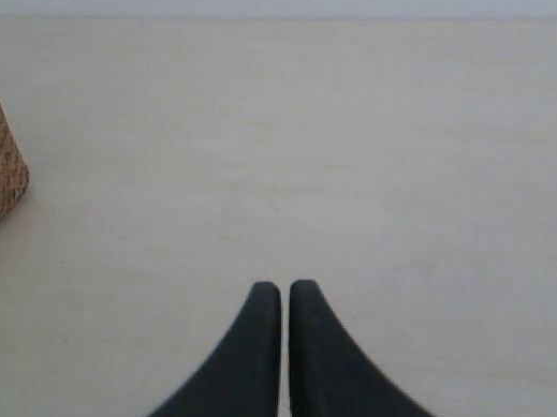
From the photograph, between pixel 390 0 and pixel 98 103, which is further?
pixel 390 0

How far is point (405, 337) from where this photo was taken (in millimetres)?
305

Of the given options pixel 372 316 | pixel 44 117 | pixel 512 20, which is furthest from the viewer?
pixel 512 20

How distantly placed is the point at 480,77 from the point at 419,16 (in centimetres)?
15.8

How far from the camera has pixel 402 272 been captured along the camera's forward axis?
338mm

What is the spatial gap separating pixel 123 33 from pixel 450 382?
579 millimetres

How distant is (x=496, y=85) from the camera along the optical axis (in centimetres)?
49.4

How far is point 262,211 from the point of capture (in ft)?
1.29

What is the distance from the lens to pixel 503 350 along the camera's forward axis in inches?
11.52

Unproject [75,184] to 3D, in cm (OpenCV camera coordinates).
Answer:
(-16.6, -2.0, 43.9)

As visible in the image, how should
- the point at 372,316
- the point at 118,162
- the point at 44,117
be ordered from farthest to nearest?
the point at 44,117 → the point at 118,162 → the point at 372,316

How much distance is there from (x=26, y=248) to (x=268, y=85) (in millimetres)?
275

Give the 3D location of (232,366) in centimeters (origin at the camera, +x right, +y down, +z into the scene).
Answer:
(-0.7, 2.4, 8.3)

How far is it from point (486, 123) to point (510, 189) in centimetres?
8.8

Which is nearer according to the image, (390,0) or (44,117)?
(44,117)

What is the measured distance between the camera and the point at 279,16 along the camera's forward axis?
664 millimetres

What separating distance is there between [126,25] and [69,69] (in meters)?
0.13

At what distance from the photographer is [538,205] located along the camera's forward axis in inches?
14.60

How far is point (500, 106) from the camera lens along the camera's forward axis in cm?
46.7

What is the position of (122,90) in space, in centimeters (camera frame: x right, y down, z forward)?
(-16.4, -12.5, 55.6)

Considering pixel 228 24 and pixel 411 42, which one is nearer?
pixel 411 42

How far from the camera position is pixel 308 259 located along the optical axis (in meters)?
0.35

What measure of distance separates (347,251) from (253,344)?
273 millimetres
